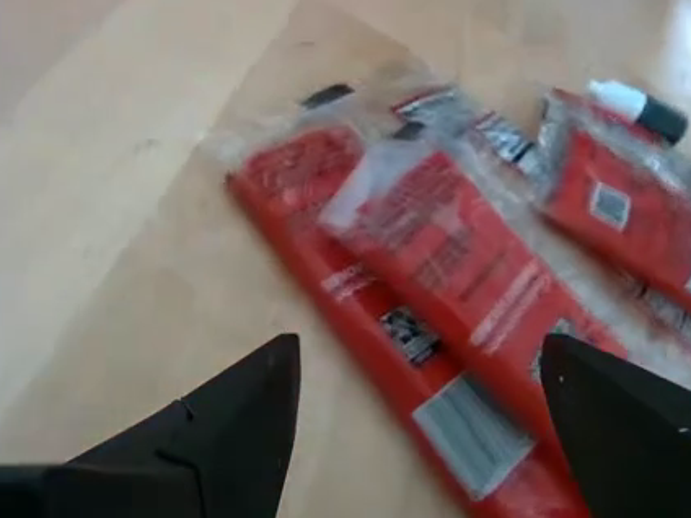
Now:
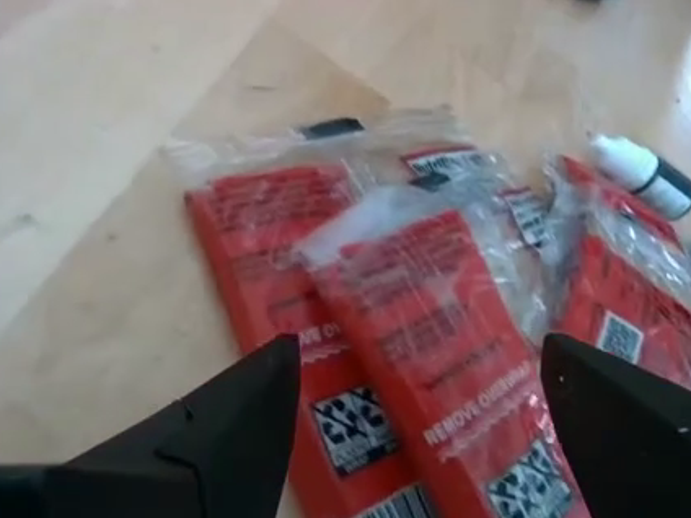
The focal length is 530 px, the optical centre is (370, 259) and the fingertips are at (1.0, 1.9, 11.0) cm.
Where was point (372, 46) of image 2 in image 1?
[390, 7]
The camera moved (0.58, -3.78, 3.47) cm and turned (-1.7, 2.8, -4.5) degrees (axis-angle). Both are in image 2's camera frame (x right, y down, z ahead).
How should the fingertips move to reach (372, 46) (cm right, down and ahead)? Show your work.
In image 1: (390, 7)
Lens distortion: small
Without the rotation = (390, 7) rotated by (1.7, -2.8, 4.5) degrees = (385, -11)
Disparity in y = -11 − 46 = -57 px
Pixels from centre = -11 − 259 = -270 px
Depth = (focal length × move down − pixels from centre × move ahead) / disparity = (530 × (-3.78) − (-270) × 3.47) / (-57) = (-2003.4 − (-936.9)) / (-57) = -1066.5 / (-57) = 18.7 cm
Right of the camera = (x − centre x) × depth / focal length = (372 − 370) × 18.7 / 530 = 0.1 cm
Down from the camera = (y − centre y) × depth / focal length = (46 − 259) × 18.7 / 530 = -7.5 cm
Offset = (right, down, depth) − fingertips = (0.1, -7.5, 18.7) − (1.0, 1.9, 11.0) = (-0.9, -9.4, 7.7) cm
Would closing now pinch that exact spot? no
